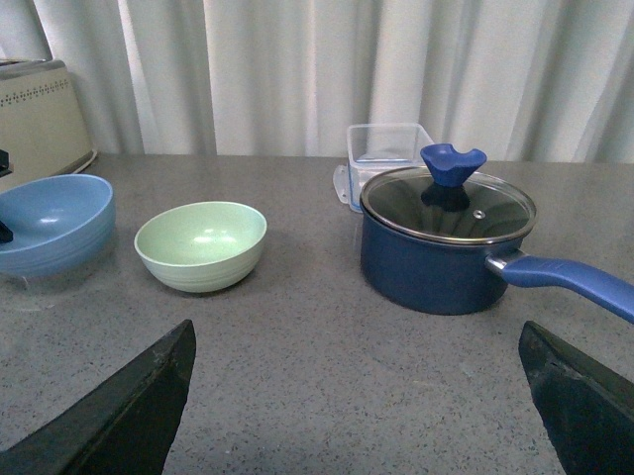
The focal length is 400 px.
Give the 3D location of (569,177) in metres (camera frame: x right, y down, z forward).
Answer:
(0.437, -0.113, 0.680)

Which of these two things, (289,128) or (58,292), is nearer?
(58,292)

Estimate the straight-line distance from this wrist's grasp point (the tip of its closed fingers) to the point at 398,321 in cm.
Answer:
28.3

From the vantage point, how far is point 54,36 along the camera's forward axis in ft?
2.19

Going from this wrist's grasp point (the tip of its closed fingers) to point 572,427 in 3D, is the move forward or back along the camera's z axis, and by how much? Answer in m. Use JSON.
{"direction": "back", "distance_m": 0.019}

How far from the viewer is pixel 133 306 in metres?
0.39

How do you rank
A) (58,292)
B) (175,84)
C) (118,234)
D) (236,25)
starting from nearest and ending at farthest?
1. (58,292)
2. (118,234)
3. (236,25)
4. (175,84)

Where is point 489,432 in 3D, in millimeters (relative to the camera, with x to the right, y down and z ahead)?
(120, 133, 272)

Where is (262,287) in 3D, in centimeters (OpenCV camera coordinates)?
(-5.8, 4.8, 41.6)

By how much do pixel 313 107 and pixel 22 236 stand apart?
0.50 meters

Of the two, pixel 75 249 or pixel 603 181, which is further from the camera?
pixel 603 181

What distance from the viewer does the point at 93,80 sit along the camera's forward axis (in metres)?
0.72

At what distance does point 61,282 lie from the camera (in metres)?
0.42

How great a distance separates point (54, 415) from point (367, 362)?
0.784 feet

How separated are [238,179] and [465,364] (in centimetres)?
48.1

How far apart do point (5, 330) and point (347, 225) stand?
0.39 metres

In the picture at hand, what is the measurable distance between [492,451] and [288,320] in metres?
0.19

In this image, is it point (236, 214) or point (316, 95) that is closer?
point (236, 214)

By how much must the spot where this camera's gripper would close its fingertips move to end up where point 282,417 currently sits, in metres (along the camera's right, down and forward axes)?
(-0.033, 0.104, 0.184)

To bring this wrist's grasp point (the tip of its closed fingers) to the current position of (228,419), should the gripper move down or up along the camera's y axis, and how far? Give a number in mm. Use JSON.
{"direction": "down", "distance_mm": 105}

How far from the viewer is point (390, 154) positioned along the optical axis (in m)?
0.75

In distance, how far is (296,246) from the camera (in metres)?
0.49

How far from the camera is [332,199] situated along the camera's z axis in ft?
1.98

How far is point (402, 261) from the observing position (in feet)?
1.18

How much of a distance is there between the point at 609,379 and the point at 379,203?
1.031 feet

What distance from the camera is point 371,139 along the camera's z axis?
73.4 cm

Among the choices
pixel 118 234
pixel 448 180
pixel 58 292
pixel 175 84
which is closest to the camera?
pixel 448 180
